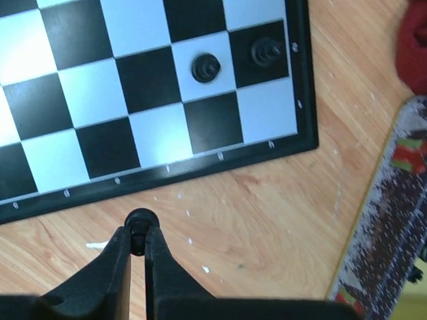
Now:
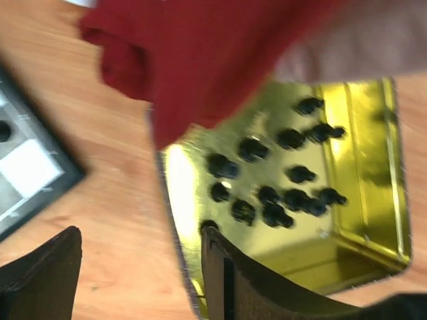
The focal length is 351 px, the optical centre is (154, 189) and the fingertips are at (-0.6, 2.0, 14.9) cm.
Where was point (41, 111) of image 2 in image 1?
[310, 48]
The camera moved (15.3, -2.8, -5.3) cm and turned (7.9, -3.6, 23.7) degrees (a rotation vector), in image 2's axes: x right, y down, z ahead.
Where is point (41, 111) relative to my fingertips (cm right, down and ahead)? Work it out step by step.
Match in image 1: (310, 48)
Lens distortion: small
Without the rotation = (310, 48) rotated by (-7.9, 3.6, -23.7) degrees = (268, 45)
Shift in x = 268 - 41 = 227 px
Pixels from centre = 268 - 154 = 114 px
Depth = (focal length * move right - pixels from centre * move ahead) / shift = (351 * 15.3 - 114 * (-5.3)) / 227 = (5370.3 - (-604.2)) / 227 = 5974.5 / 227 = 26.3 cm
Right of the camera = (x - centre x) * depth / focal length = (41 - 154) * 26.3 / 351 = -8.5 cm
Down from the camera = (y - centre y) * depth / focal length = (111 - 189) * 26.3 / 351 = -5.8 cm
Offset = (right, down, depth) - fingertips = (-8.5, -5.8, 26.3) - (-0.6, 2.0, 14.9) = (-7.9, -7.8, 11.4) cm
If I closed now, would that point be between the fingertips? no
